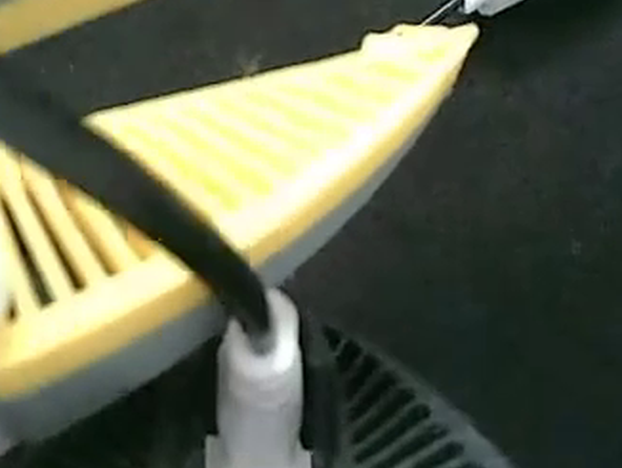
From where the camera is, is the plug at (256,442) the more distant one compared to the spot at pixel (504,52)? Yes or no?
no
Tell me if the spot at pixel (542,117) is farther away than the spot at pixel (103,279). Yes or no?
yes
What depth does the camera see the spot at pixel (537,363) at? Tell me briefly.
Maybe 23.1 cm.
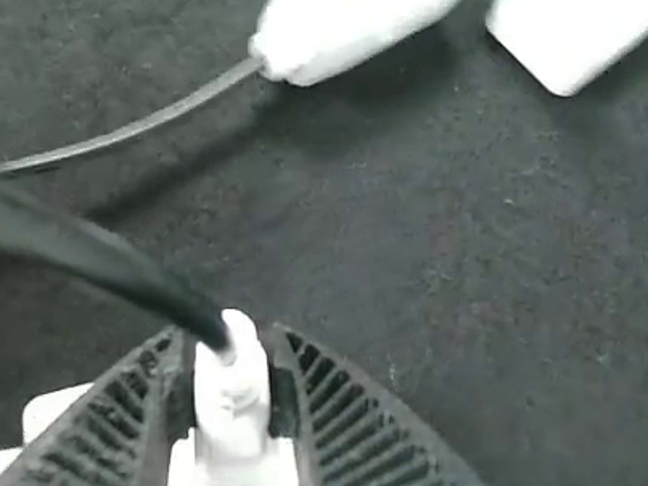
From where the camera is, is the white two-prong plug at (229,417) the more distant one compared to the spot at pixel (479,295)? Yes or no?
no
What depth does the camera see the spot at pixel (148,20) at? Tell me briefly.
Maybe 18.2 cm.
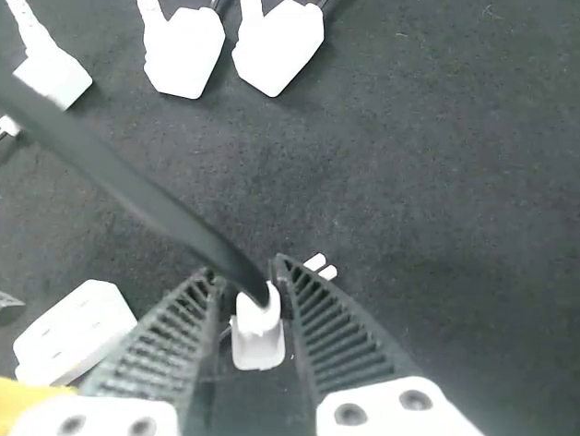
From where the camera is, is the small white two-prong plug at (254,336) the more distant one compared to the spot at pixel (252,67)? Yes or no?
no
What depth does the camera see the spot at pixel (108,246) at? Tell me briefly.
Maybe 21.6 cm.
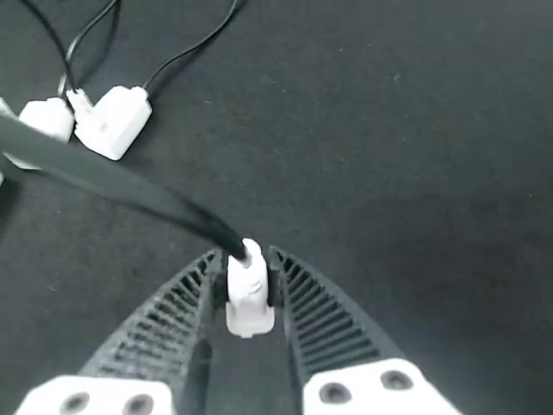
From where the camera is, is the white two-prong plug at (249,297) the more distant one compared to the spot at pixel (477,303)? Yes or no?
no
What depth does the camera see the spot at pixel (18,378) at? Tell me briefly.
Maybe 22.9 cm.
